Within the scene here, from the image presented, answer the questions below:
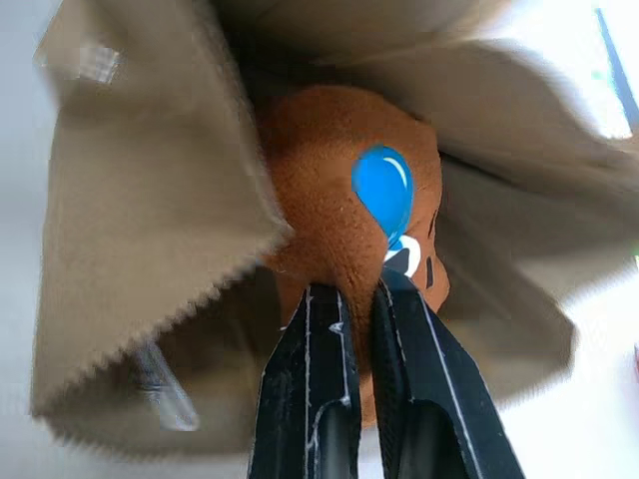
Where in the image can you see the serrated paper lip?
[201, 290]

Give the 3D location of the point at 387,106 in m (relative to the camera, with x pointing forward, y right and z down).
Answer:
(0.097, 0.018, -0.033)

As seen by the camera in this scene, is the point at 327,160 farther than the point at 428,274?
No

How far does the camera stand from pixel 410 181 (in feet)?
0.335

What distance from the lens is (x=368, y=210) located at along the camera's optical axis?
0.299 feet

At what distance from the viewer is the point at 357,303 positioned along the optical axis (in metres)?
0.081

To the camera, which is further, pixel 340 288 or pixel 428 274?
pixel 428 274

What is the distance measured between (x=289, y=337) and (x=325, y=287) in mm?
15

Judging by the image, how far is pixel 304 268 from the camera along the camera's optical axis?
0.088 meters

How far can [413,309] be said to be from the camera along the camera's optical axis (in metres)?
0.073

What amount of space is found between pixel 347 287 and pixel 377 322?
10 mm

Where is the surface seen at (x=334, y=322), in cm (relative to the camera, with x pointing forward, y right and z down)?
(7.1, 0.3, 1.5)

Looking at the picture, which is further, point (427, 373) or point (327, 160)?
point (327, 160)

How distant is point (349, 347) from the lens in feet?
0.222

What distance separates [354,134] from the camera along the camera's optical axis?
0.091 meters

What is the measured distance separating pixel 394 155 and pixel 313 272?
0.122ft

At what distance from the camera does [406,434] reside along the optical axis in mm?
63
